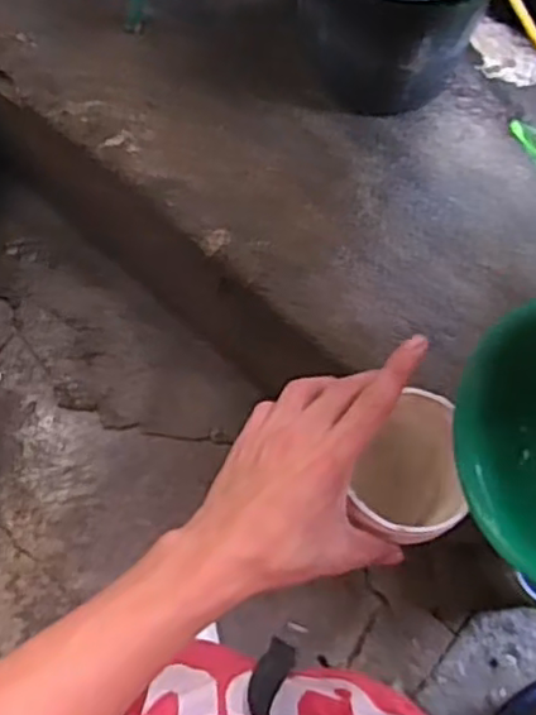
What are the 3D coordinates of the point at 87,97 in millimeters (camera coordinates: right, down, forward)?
(-261, -376, 1117)

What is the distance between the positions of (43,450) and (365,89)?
0.876 metres

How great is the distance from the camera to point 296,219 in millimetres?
1041

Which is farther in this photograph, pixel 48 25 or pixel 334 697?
pixel 48 25

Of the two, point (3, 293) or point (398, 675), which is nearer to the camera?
point (398, 675)

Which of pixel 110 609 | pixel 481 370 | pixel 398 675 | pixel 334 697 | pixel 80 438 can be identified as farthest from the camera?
pixel 80 438

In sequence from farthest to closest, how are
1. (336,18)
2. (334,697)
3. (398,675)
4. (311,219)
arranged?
(398,675) → (311,219) → (336,18) → (334,697)

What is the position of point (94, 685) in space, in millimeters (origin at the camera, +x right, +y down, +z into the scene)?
(-83, 155, 388)

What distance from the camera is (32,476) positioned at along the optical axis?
4.792 feet

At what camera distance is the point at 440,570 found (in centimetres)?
137.0

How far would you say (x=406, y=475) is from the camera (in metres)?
0.603

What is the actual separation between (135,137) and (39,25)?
0.838 feet

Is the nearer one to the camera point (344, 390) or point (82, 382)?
point (344, 390)

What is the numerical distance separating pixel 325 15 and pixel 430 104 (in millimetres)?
237

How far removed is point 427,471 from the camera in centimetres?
58.7

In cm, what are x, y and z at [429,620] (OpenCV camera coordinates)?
(26.6, 43.3, 135.9)

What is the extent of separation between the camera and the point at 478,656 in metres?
1.337

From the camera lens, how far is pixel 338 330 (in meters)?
0.988

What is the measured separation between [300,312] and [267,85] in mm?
355

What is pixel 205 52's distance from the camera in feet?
3.748

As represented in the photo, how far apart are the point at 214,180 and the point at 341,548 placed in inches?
27.73

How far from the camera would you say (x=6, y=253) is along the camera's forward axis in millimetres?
1551

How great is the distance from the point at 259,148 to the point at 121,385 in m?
0.590
